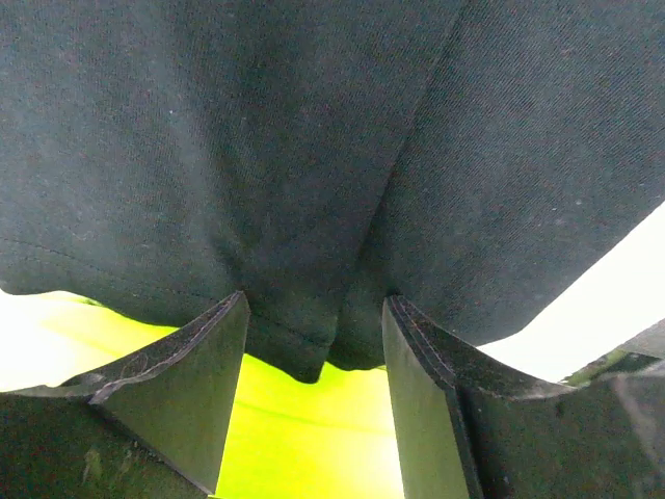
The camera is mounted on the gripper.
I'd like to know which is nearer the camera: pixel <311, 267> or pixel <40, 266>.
pixel <311, 267>
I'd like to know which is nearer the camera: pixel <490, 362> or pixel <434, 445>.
pixel <434, 445>
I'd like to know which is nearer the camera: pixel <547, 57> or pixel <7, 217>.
pixel <547, 57>
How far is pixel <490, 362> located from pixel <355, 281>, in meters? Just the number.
0.067
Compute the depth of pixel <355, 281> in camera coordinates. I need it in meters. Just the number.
0.145
